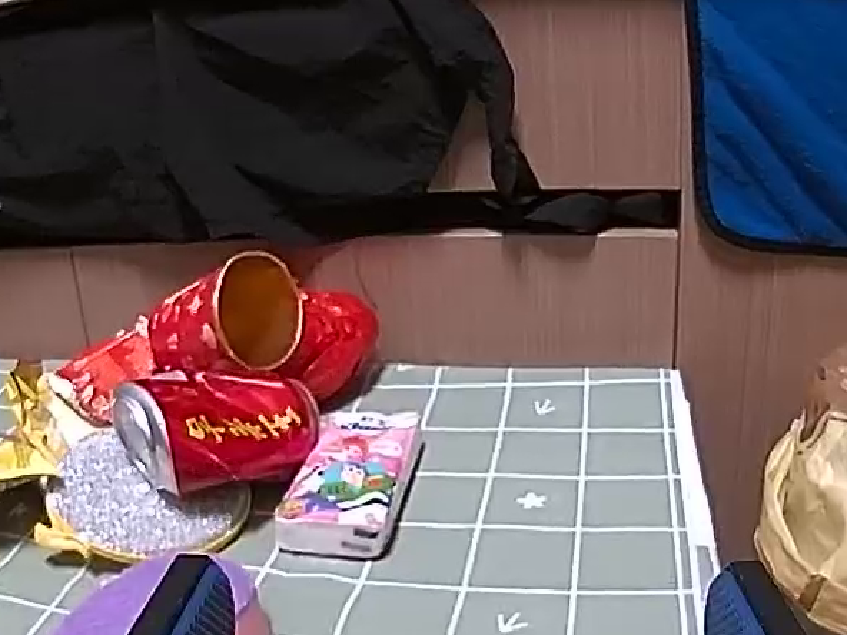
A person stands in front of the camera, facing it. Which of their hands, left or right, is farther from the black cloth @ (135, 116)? left
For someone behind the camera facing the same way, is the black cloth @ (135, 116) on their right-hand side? no
